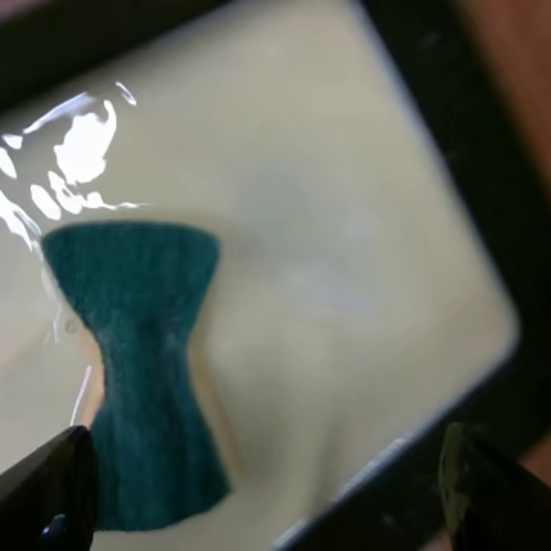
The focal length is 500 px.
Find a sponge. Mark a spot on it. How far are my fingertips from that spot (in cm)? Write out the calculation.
Where the fingertips would meet: pixel (265, 453), depth ≈ 9.5 cm
Sponge: pixel (132, 267), depth ≈ 13.5 cm
Ahead = object depth - fingertip depth = 13.5 - 9.5 = 4.0 cm
Right of the fingertips ≈ -3.7 cm
Down from the fingertips ≈ -3.7 cm
Total distance = sqrt(ahead^2 + right^2 + down^2) = sqrt(4.0^2 + (-3.7)^2 + (-3.7)^2) = 6.6 cm
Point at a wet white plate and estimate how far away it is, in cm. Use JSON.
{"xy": [254, 138], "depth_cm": 17.6}
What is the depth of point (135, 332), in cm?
13.6
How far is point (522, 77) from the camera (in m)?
0.217
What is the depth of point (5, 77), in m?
0.137
